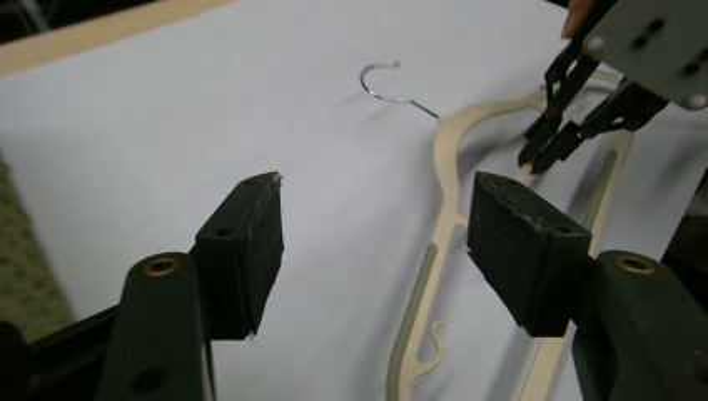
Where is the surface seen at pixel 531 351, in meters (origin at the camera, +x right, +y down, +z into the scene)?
(0.103, 0.087, 0.206)

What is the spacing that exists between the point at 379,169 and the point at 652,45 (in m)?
0.173

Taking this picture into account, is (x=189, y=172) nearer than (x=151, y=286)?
No

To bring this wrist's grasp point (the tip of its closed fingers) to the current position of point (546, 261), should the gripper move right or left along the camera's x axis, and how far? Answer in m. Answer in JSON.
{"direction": "right", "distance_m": 0.030}

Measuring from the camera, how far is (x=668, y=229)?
0.273 meters

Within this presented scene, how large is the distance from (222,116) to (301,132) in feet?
0.230

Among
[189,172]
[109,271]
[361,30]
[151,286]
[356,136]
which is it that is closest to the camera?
[151,286]

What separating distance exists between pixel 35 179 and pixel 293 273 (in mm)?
200

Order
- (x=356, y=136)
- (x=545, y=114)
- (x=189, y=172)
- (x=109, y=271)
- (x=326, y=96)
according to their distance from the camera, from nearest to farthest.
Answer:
(x=109, y=271) → (x=545, y=114) → (x=189, y=172) → (x=356, y=136) → (x=326, y=96)

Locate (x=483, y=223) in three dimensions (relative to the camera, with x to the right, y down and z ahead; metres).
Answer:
(0.036, 0.006, 0.099)

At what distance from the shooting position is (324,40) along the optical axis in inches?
15.57

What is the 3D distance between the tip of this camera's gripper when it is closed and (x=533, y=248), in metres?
0.045

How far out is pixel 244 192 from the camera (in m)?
0.095

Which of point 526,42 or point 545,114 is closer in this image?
point 545,114

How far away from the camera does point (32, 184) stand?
0.829 feet

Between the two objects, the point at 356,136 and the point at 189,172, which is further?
the point at 356,136

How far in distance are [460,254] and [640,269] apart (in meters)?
0.174

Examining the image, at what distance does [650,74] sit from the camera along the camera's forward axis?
172 millimetres

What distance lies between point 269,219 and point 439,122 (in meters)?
0.260

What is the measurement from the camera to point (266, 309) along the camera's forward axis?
8.23 inches

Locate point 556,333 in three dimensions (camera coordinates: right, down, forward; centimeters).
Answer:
(4.6, 3.0, 8.0)

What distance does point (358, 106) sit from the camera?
1.085 ft

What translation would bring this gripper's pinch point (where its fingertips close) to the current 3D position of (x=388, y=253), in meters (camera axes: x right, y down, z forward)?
(0.013, 0.028, 0.126)

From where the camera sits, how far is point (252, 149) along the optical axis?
28.7cm

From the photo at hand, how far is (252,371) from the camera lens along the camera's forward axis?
0.188 m

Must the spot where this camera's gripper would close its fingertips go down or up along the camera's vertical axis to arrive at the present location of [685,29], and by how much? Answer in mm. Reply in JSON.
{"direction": "up", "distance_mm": 79}

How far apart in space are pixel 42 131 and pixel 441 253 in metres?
0.322
